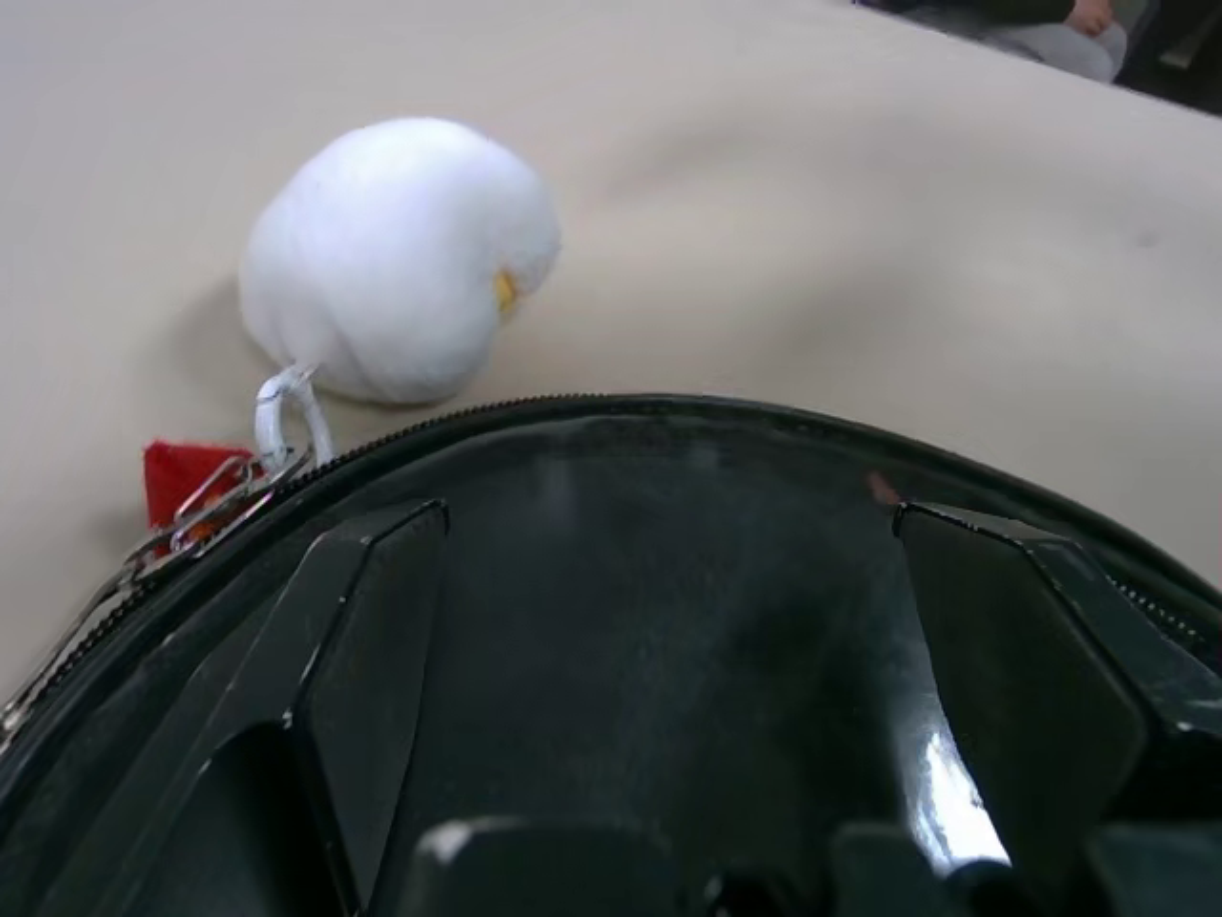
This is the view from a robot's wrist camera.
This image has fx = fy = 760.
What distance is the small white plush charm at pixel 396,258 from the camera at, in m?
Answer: It's about 0.14 m away.
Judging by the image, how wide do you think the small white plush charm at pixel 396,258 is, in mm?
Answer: Maybe 47 mm.
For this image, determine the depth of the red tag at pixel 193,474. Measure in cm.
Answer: The red tag at pixel 193,474 sits about 12 cm away.
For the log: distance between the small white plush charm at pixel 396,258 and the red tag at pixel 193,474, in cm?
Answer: That's roughly 5 cm.
